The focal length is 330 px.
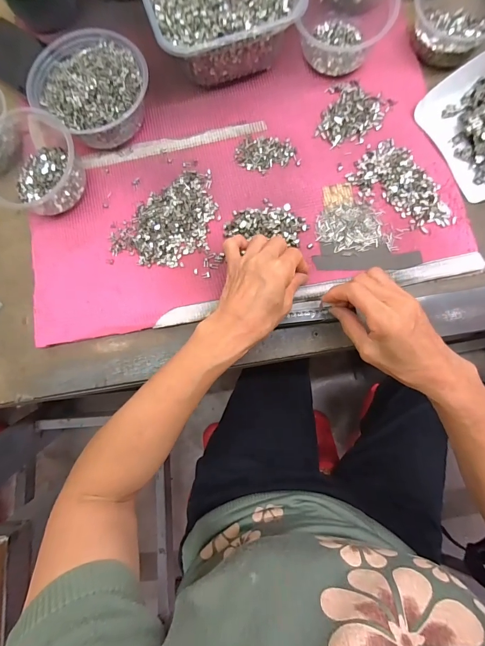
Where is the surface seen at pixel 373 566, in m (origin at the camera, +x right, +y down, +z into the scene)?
(0.113, 0.209, 0.280)

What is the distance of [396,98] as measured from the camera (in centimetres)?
41.2

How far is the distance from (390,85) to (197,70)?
0.24 metres

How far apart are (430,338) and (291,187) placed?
9.42 inches

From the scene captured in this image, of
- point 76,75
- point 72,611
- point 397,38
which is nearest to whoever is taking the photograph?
point 72,611

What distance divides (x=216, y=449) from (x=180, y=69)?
56.6 cm

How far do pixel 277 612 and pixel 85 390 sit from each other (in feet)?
0.94

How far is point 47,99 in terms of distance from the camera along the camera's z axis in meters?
0.38

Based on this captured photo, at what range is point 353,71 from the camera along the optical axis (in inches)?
16.31

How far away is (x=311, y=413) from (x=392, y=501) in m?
0.18

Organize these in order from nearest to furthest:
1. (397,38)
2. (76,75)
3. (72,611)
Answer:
(72,611)
(76,75)
(397,38)

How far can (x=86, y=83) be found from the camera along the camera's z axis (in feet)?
1.21

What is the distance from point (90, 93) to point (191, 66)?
4.85 inches

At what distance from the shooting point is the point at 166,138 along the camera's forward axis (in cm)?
42.3

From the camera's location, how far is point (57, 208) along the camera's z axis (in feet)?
1.29

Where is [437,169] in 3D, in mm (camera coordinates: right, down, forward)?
(237, -186, 397)

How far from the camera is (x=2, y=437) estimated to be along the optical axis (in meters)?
0.84

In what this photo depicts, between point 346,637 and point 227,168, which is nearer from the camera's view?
point 346,637

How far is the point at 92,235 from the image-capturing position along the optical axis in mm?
401

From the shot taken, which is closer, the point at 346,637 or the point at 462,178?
the point at 346,637

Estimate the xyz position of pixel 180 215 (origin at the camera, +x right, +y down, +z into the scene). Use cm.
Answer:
(-7.4, -13.0, 39.2)

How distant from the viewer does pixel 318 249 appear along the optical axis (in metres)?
0.39
